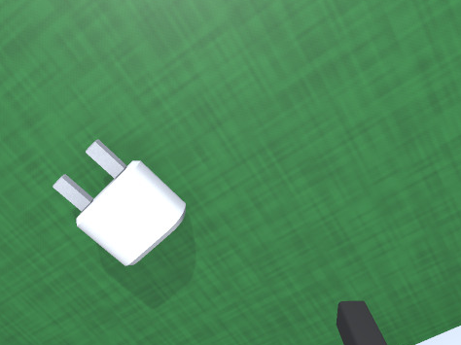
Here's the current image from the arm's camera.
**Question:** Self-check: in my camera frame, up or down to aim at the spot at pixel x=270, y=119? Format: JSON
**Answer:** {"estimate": "up"}

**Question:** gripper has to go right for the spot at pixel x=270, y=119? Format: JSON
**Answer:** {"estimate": true}

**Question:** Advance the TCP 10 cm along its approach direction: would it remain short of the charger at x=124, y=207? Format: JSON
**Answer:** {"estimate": false}

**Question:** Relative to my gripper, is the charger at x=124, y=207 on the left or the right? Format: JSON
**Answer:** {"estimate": "left"}

